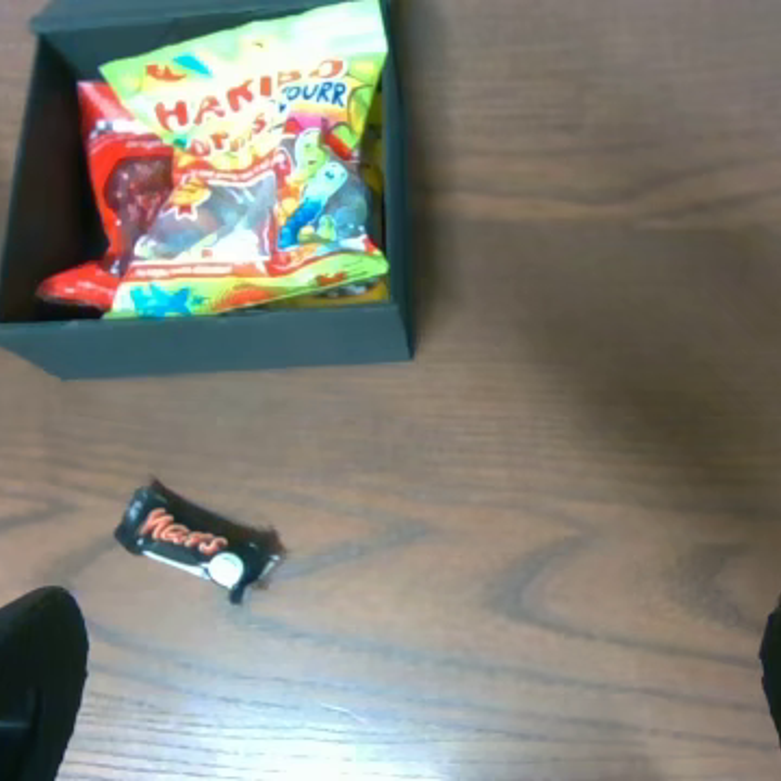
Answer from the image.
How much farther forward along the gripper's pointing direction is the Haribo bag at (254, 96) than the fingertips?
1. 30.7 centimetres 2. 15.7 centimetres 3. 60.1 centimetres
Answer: 1
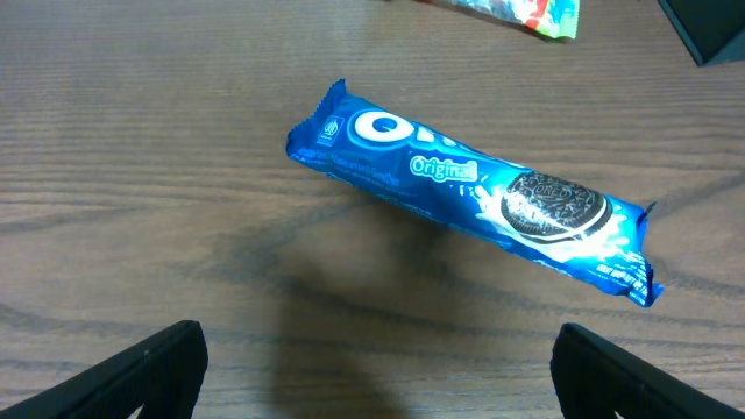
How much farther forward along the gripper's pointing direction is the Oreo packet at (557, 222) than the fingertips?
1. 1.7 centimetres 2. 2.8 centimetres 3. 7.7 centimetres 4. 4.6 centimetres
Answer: 3
